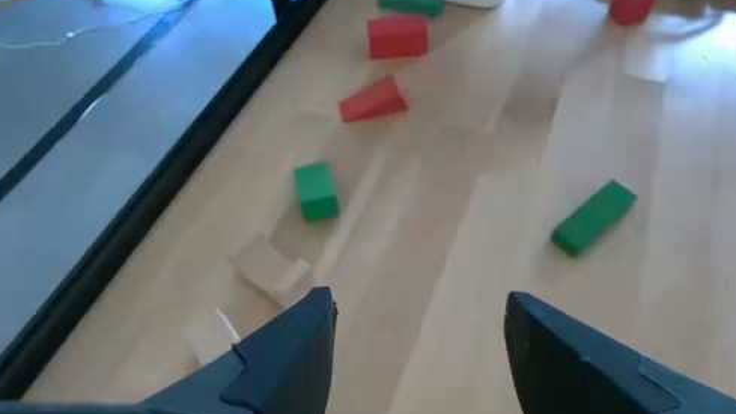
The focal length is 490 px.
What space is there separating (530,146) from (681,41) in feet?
0.78

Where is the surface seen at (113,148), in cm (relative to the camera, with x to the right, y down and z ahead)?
(-88.2, -20.3, 171.1)

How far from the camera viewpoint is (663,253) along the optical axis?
36.8 cm

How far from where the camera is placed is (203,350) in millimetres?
319

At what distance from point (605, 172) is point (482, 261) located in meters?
0.14

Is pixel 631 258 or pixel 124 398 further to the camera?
pixel 631 258

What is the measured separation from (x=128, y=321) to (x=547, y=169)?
0.36m

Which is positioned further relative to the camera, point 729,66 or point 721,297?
point 729,66

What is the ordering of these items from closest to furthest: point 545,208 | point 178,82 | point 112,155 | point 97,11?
point 545,208
point 112,155
point 178,82
point 97,11

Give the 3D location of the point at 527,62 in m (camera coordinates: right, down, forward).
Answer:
(0.169, -0.153, 0.518)

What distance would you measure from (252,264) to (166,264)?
7.9 centimetres

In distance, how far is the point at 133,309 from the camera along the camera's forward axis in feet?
1.22

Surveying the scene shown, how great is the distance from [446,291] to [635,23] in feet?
1.33

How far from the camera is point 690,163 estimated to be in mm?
420

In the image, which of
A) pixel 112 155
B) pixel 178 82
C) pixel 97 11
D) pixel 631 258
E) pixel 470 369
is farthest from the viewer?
pixel 97 11

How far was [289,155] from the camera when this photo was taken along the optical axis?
460 mm

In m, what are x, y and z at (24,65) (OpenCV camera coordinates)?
(-1.428, -0.588, 2.066)

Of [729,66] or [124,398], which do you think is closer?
[124,398]

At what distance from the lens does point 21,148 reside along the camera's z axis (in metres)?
1.75

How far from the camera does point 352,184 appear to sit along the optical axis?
432 mm

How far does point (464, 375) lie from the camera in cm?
32.4

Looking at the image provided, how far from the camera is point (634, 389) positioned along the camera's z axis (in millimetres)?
62

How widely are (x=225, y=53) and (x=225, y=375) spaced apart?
7.003ft
